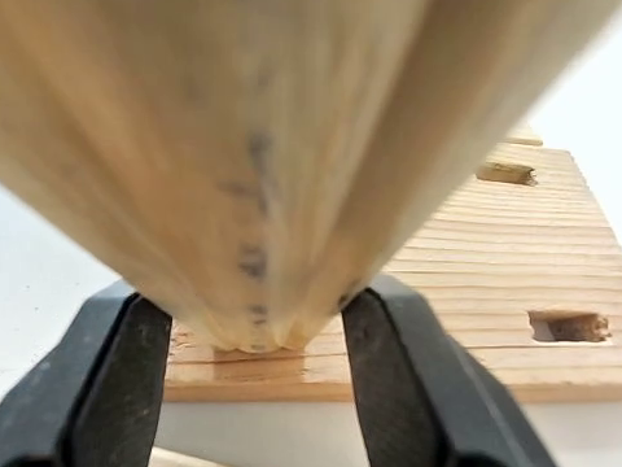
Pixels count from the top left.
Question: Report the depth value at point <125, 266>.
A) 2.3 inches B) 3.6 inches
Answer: A

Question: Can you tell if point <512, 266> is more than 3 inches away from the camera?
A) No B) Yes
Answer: B

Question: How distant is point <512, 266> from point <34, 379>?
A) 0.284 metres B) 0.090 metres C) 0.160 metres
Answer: C

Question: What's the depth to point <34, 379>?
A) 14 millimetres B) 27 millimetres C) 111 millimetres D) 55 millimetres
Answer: D

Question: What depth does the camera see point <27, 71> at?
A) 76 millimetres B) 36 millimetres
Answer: B

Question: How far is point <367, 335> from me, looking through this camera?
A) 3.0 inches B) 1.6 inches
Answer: A

